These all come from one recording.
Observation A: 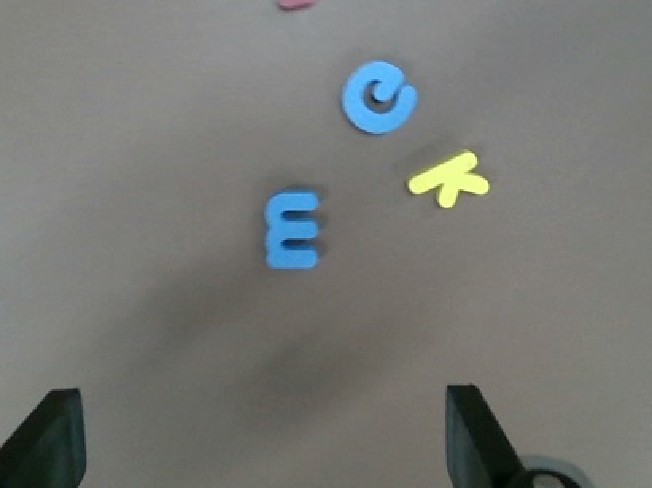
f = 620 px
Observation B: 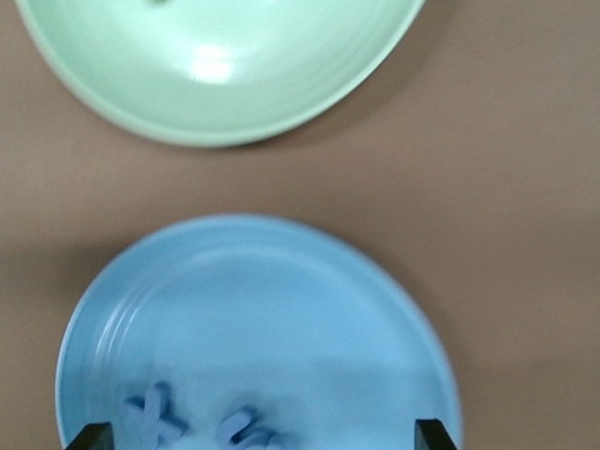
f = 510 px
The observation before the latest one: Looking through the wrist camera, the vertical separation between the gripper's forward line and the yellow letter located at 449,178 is 43mm up.
